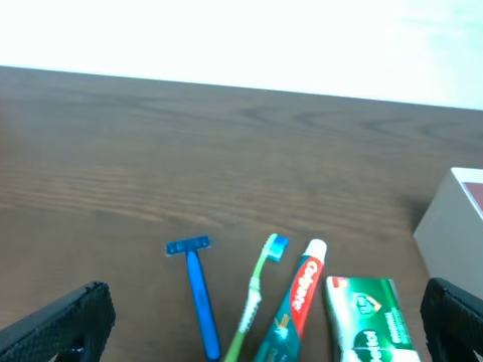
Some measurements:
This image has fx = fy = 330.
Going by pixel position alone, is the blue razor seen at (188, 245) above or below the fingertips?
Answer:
above
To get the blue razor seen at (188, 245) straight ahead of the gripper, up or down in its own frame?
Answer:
down
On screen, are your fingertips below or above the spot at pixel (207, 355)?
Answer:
above
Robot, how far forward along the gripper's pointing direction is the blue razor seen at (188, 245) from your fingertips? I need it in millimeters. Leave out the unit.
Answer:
174
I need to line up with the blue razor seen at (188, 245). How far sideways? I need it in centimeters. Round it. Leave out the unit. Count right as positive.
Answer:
-6
